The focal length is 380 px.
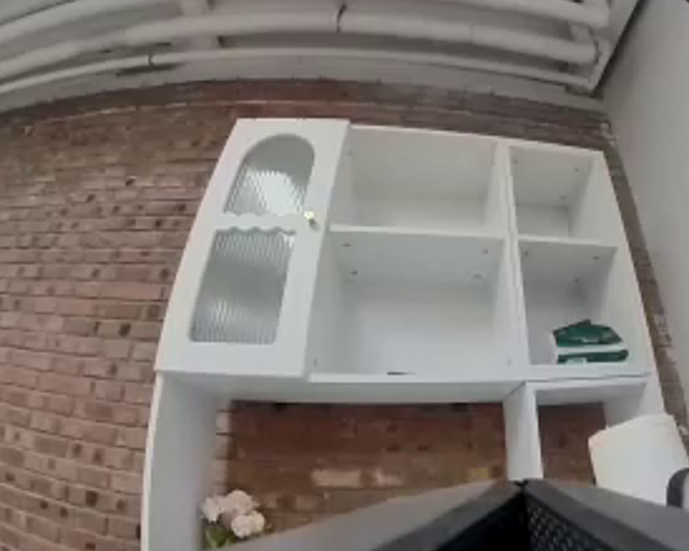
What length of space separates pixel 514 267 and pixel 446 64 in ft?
3.60

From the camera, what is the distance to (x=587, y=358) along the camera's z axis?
664mm

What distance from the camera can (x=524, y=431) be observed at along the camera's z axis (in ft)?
2.16

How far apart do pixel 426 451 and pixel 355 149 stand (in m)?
0.84

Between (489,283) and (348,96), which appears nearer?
(489,283)

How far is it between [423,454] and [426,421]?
0.281ft

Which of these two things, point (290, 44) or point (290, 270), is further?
point (290, 44)

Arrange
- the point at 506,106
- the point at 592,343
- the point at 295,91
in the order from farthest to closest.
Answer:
the point at 295,91, the point at 506,106, the point at 592,343

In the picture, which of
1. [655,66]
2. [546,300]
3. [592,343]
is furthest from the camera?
[655,66]

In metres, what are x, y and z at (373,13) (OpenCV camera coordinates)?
(0.034, -0.996, 1.355)

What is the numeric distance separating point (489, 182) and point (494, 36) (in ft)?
2.18

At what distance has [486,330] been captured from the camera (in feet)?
3.17

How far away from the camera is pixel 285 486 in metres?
0.95

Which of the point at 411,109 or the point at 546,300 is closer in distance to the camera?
the point at 546,300

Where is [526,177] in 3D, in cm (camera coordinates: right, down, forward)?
(51.7, -30.4, 102.1)

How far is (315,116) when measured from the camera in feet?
5.11

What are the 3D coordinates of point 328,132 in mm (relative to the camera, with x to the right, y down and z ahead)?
(-57, -370, 1016)

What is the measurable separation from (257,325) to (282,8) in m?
1.32

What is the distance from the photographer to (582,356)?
2.192 ft

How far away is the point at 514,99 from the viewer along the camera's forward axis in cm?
151.3

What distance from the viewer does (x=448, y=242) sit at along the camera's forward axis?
33.96 inches

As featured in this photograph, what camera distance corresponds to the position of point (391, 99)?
156.8cm

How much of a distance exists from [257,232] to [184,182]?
2.408 ft
